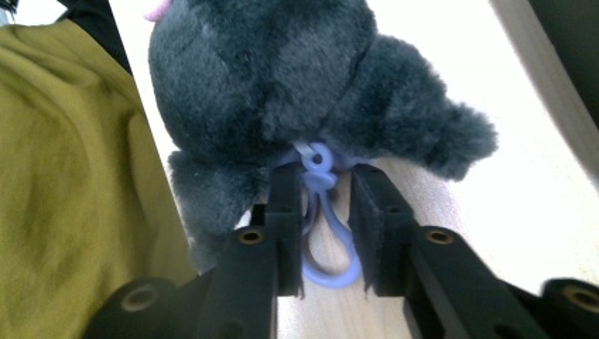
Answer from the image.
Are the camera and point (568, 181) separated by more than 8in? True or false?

False

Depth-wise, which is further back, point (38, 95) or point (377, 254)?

Point (38, 95)

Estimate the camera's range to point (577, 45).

3.6in

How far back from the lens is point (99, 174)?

7.6in

